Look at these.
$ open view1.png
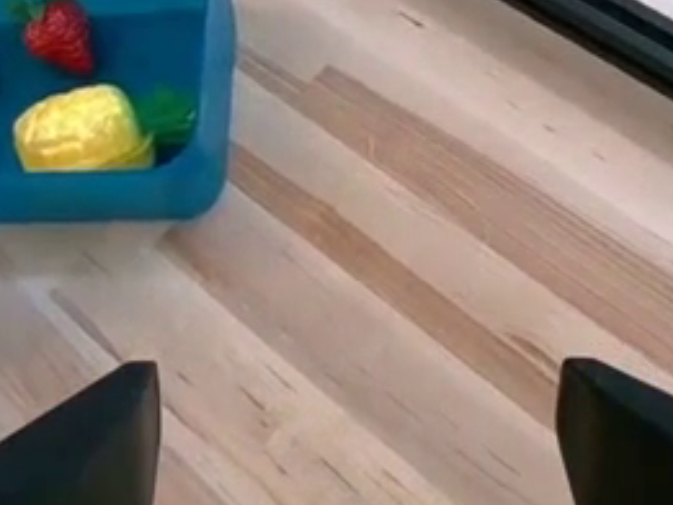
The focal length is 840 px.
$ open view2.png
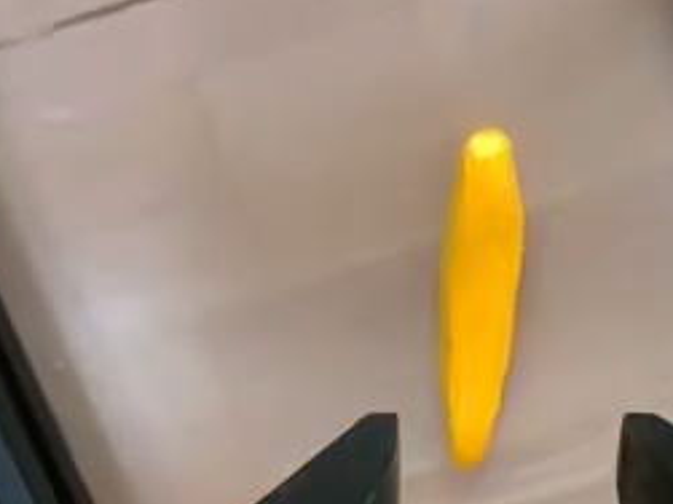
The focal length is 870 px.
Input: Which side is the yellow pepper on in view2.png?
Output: Right.
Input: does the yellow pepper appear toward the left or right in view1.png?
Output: Left.
